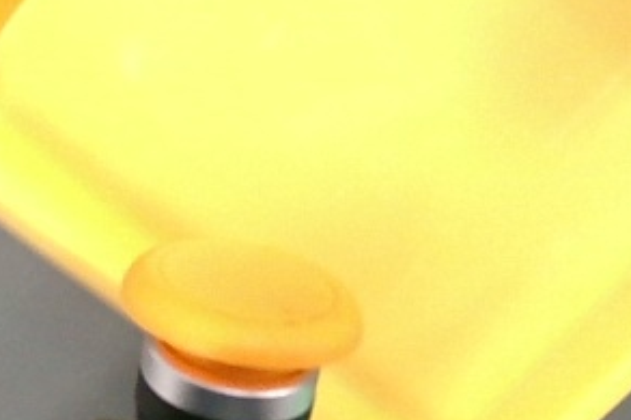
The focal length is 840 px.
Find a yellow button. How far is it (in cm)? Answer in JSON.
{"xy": [233, 304], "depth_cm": 13.1}
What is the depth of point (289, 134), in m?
0.358
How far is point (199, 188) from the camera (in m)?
0.364
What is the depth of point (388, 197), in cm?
36.9
